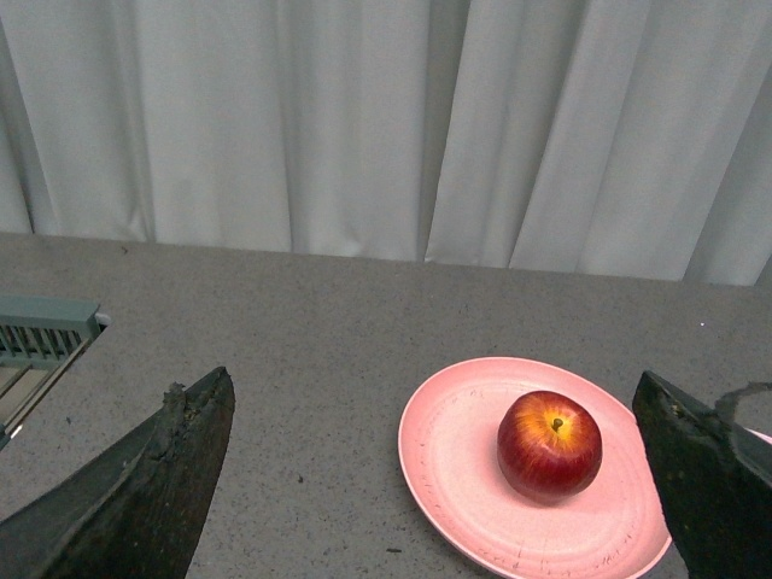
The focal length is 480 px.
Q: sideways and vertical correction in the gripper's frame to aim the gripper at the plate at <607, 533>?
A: Right: 162 millimetres and down: 276 millimetres
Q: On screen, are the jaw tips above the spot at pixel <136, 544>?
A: Yes
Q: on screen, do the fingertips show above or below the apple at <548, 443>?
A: Above
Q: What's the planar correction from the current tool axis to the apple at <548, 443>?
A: Right: 112 millimetres and down: 207 millimetres
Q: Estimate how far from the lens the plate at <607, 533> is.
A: About 369 millimetres
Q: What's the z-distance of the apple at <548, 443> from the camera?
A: About 359 millimetres
